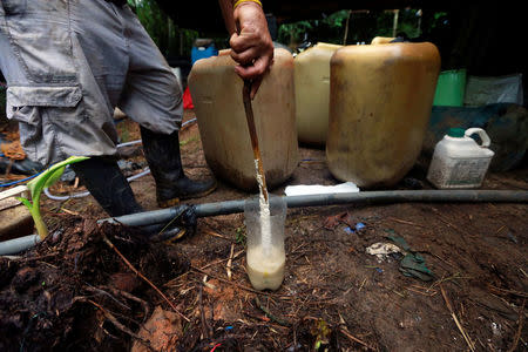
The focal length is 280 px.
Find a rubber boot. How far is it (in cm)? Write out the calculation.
Position in the image: (170, 169)
Edge pixels: (142, 127), (188, 198)
Size in the image = sqrt((188 - 142)^2 + (198 - 127)^2) = 85 px
Real size: about 31.7 cm
Depth = focal length * real size / size in the image = 280 * 31.7 / 85 = 104.4 cm
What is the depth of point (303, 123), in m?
1.521
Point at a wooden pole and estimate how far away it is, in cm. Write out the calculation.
Position in the image: (254, 136)
Edge pixels: (244, 80), (266, 202)
Size in the image = sqrt((266 - 244)^2 + (202 - 80)^2) = 124 px
Real size: about 27.3 cm
Depth = focal length * real size / size in the image = 280 * 27.3 / 124 = 61.6 cm
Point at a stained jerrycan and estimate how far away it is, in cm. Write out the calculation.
Position in the image: (379, 109)
Edge pixels: (357, 184), (399, 42)
Size in the image = sqrt((399 - 357)^2 + (184 - 42)^2) = 148 px
Real size: about 52.9 cm
Depth = focal length * real size / size in the image = 280 * 52.9 / 148 = 100.1 cm
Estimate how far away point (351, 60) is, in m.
0.980
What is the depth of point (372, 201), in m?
0.997
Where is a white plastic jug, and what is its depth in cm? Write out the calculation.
Position in the image: (460, 160)
Edge pixels: (434, 185), (486, 134)
Size in the image = sqrt((486 - 434)^2 + (185 - 134)^2) = 73 px
Real size: about 28.0 cm
Depth = focal length * real size / size in the image = 280 * 28.0 / 73 = 107.4 cm
